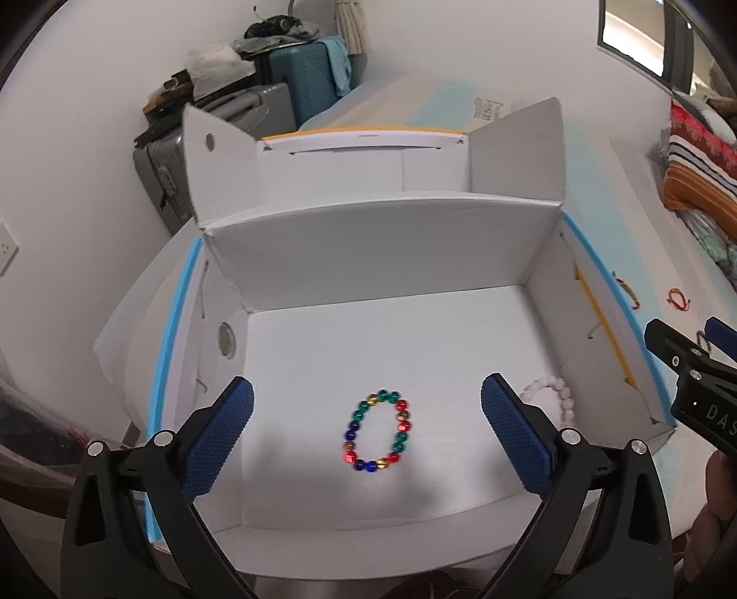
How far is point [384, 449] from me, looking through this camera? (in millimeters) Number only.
213

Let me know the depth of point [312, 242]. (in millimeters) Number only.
231

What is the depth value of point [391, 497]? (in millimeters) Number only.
189

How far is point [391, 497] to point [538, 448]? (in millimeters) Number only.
173

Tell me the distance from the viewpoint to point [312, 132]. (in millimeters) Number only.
374

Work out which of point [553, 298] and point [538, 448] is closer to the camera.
point [538, 448]

